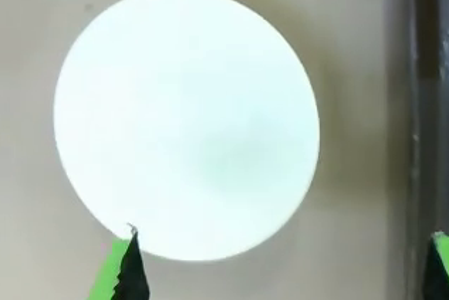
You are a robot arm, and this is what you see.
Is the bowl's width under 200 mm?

yes

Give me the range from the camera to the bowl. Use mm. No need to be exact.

207 mm

